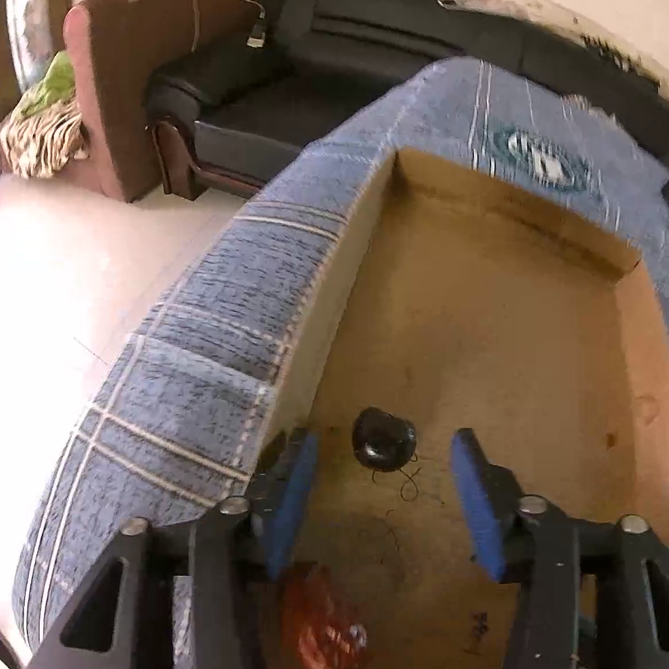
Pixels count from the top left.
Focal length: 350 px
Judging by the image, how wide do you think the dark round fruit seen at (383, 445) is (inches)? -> 1.0
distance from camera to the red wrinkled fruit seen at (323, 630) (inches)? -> 3.4
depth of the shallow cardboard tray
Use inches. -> 8.0
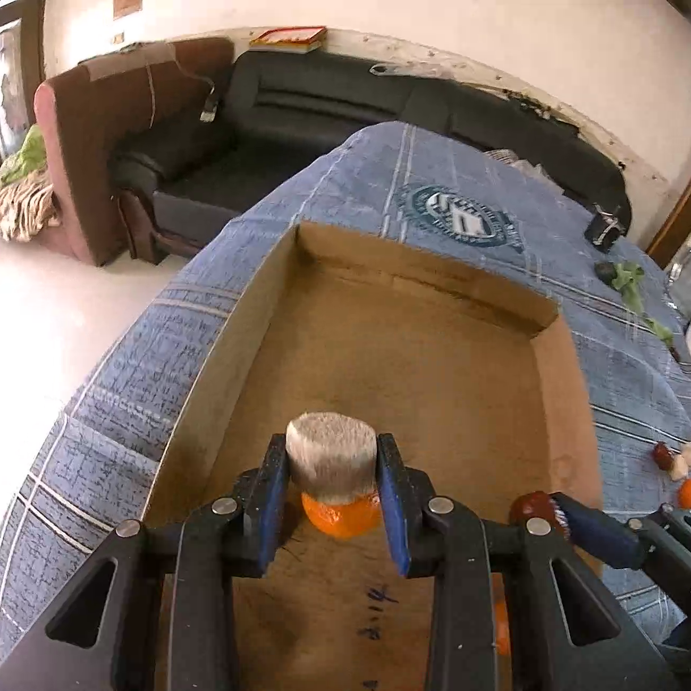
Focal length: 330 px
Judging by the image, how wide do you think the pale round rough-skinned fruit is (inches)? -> 1.1
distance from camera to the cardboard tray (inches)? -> 8.3
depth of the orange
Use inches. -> 4.4
